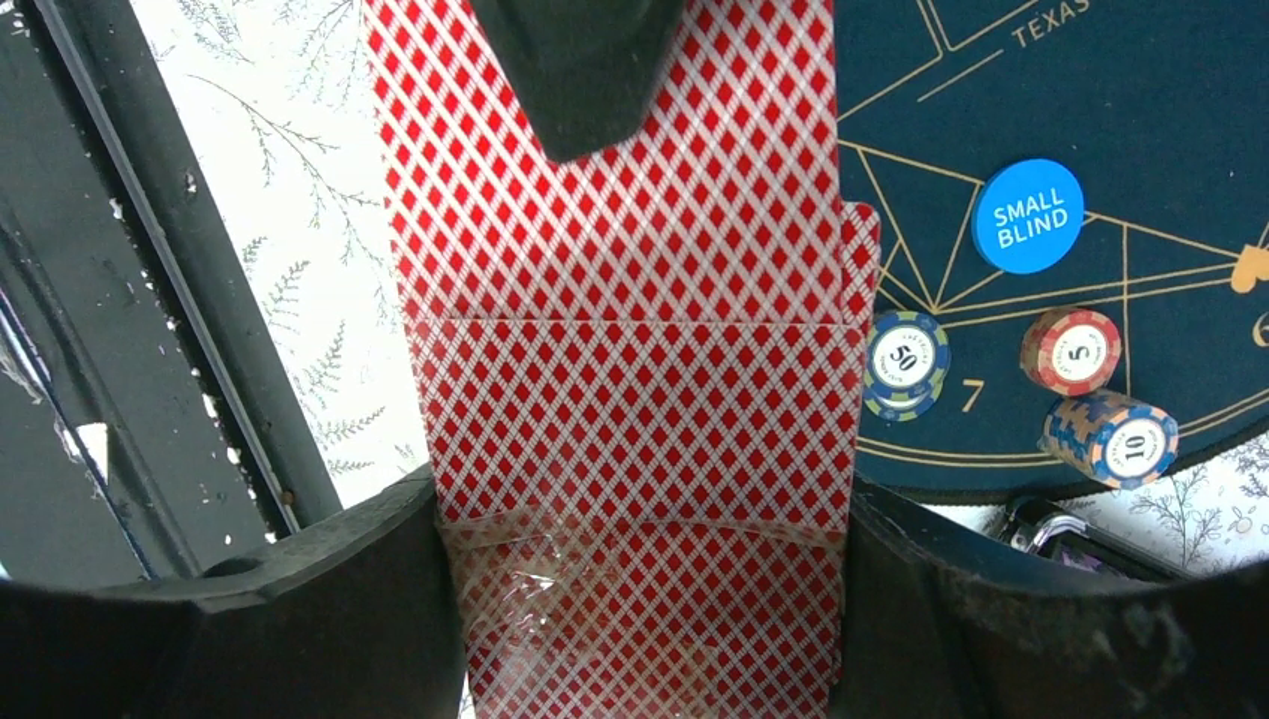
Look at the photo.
I'd like to know the width of the red chip.
A. 0.8 inches
B. 1.7 inches
-> B
What distance separates the blue button near <1028, 213> from the red chip near <1072, 348>?
A. 0.5 inches
B. 1.2 inches
C. 2.6 inches
-> C
Can you tell how far the red chip is from the camera?
A. 11.7 inches
B. 20.3 inches
-> A
